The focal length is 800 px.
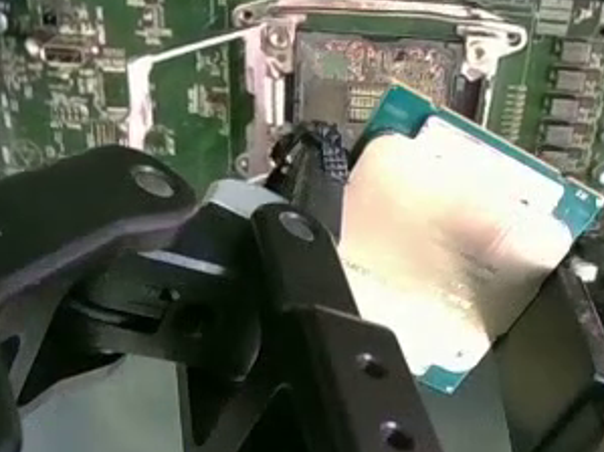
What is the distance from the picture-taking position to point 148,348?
0.110 meters

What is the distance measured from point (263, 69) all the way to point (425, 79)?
5.8cm

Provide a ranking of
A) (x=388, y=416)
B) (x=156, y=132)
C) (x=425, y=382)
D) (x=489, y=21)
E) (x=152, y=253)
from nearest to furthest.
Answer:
1. (x=388, y=416)
2. (x=152, y=253)
3. (x=425, y=382)
4. (x=489, y=21)
5. (x=156, y=132)

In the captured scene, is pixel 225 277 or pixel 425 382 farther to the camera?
pixel 425 382

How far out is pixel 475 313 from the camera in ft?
0.515

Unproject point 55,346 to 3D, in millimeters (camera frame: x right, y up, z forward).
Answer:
(-32, -16, 106)

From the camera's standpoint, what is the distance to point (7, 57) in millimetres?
304

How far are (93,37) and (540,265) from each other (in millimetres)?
203

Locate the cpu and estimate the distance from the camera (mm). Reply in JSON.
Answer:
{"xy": [445, 245], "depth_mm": 149}

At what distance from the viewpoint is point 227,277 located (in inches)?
4.29

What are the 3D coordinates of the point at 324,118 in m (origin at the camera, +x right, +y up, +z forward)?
(0.009, 0.040, 0.301)

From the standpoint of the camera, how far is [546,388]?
0.137 meters

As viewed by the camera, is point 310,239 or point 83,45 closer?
point 310,239

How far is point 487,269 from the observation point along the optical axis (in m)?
0.151

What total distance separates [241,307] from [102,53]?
0.694ft

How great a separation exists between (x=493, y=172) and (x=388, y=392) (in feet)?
0.222

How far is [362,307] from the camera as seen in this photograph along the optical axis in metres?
0.156

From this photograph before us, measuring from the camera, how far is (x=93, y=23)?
295 mm
